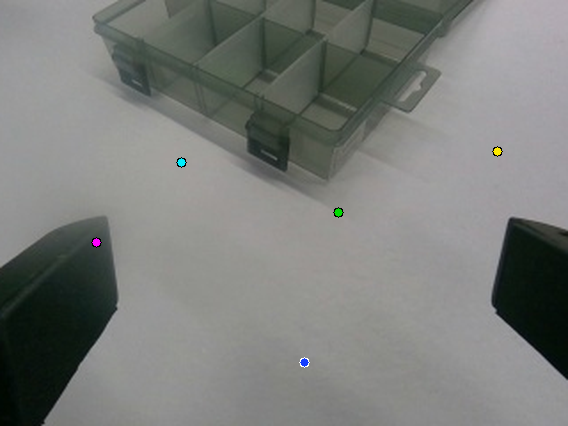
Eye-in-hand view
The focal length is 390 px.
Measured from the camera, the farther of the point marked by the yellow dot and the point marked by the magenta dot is the point marked by the yellow dot.
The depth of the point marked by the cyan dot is 24 cm.
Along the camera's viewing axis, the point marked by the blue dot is 17 cm out.
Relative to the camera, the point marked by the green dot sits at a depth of 22 cm.
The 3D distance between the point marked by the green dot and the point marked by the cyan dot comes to 10 cm.
